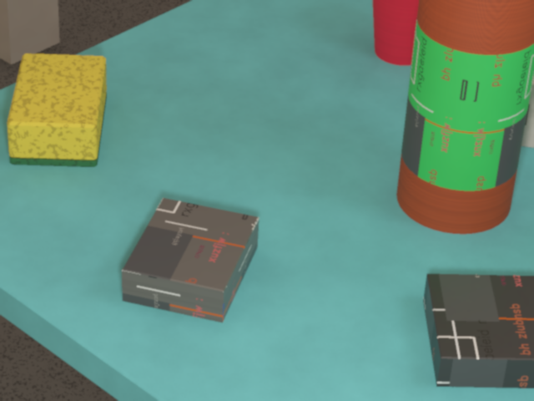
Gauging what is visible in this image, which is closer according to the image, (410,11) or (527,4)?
(527,4)

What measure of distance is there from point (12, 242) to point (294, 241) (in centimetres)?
20.6

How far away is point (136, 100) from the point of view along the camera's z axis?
4.195ft

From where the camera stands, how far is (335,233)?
114.4 centimetres

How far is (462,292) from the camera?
1.05 meters

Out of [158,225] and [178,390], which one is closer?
[178,390]

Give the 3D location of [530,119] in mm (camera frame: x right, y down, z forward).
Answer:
(211, -65, 1232)

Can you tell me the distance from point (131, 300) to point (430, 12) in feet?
0.94

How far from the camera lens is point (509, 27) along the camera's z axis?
1048mm

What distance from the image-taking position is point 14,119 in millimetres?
1177

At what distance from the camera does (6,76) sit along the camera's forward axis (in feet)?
10.09

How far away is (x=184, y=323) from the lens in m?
1.05

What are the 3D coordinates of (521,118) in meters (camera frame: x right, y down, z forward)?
(0.184, -0.059, 1.112)

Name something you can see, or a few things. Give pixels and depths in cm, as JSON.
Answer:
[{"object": "box", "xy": [190, 260], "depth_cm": 106.4}]

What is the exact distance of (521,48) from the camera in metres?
1.06

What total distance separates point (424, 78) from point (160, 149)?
0.783ft

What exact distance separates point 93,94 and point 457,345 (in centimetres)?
37.4

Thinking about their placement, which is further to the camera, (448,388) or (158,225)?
(158,225)
